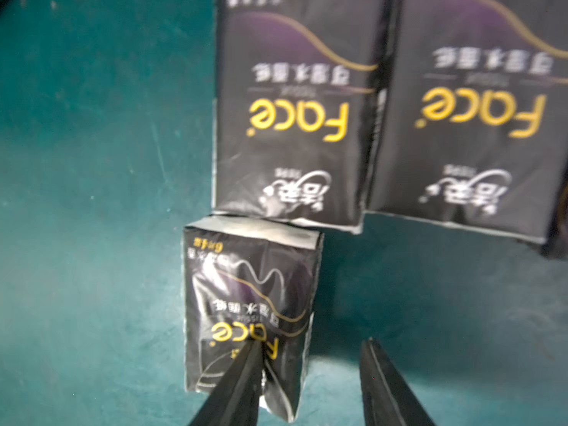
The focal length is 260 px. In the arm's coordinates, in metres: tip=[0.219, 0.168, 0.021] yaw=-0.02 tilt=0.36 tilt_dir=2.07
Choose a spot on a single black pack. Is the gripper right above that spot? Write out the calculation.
Single black pack: pixel (249, 290)
Spot straight below the gripper: (300, 362)
Error right in the image ≈ -0.015 m
Error up in the image ≈ 0.030 m
Image right, in the arm's axes = (cos(yaw), sin(yaw)) = (cos(-0.02), sin(-0.02)) = (1.000, -0.020)
Image up, in the arm's axes = (-sin(yaw), cos(yaw)) = (0.020, 1.000)
Move = error right × image right + error up × image up = -0.015 × (1.000, -0.020) + 0.030 × (0.020, 1.000) = (-0.014, 0.030) m
Goal = tip + move = (0.219, 0.168) + (-0.014, 0.030) = (0.205, 0.198) m
Length of the move = √((-0.014)² + 0.030²) = 0.033 m
Lined up (within 0.02 m)? 0.033 ≥ 0.02, so no
